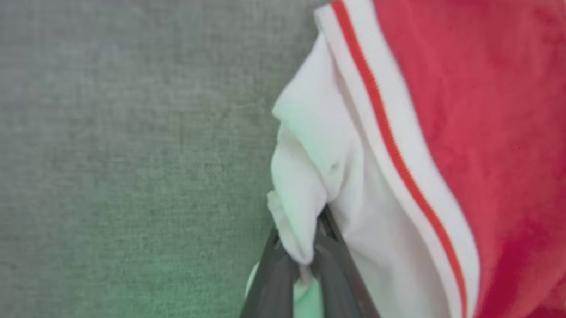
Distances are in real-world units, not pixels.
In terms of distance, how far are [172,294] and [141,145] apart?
4.9cm

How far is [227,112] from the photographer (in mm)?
81

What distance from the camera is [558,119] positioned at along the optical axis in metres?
0.085

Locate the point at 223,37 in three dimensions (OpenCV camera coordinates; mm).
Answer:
(-17, -35, 79)

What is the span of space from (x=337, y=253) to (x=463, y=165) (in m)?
0.054

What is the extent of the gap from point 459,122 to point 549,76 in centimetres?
3.9

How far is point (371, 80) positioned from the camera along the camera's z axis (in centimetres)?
8.0

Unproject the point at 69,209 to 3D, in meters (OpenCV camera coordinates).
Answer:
(-0.065, 0.016, 0.085)

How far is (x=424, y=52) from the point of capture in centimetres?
8.0

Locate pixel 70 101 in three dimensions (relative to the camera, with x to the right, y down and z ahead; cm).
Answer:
(-6.2, -1.7, 8.1)

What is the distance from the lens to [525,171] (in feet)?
0.289

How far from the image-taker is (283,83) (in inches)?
3.14

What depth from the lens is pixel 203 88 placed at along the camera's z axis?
8.0cm

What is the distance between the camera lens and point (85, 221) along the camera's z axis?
0.279 feet

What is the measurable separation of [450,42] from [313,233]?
0.246 ft

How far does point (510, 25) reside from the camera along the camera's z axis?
0.081m

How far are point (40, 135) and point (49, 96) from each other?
0.012m

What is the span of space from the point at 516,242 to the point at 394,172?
0.191ft
